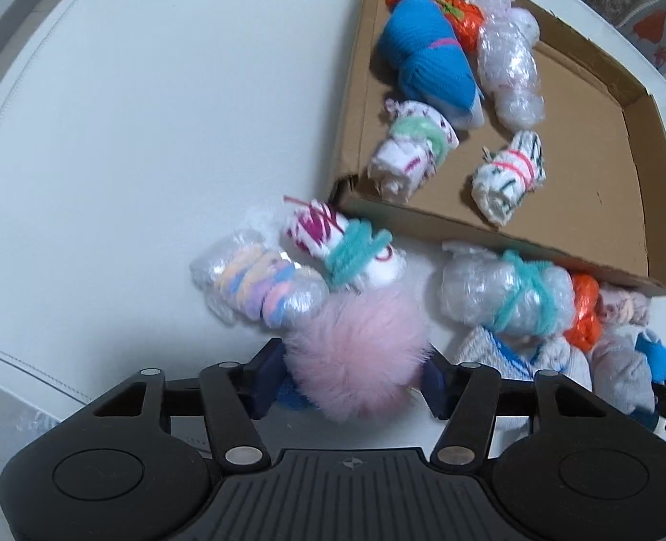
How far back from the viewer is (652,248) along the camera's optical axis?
230 mm

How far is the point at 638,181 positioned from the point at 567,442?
0.347 metres

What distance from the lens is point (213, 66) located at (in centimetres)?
18.0

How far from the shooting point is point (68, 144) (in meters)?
0.158

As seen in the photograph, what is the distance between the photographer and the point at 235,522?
0.044m

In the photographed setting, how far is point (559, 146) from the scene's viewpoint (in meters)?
0.225

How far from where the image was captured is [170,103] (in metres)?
0.171

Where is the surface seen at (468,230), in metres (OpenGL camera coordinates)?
(0.062, 0.018, -0.155)

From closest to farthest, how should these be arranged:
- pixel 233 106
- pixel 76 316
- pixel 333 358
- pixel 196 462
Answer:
pixel 196 462 < pixel 333 358 < pixel 76 316 < pixel 233 106

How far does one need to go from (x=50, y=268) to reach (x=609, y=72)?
48.3cm

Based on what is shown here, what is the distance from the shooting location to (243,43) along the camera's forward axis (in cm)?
18.6

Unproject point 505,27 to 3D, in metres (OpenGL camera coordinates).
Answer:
(0.118, 0.170, -0.183)

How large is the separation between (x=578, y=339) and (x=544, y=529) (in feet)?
0.584

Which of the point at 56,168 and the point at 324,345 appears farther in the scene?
the point at 56,168

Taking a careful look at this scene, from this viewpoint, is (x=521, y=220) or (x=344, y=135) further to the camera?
(x=521, y=220)

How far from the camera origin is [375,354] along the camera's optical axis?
11.8 cm

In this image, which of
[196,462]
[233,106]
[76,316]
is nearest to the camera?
[196,462]

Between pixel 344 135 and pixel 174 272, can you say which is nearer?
pixel 344 135

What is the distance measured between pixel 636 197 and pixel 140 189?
401 mm

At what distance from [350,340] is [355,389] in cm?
1.7

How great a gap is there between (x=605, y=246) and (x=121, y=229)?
32.9 cm

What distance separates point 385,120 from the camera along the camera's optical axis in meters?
0.193

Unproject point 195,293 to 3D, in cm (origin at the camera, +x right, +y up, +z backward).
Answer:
(-6.6, -1.1, -16.2)
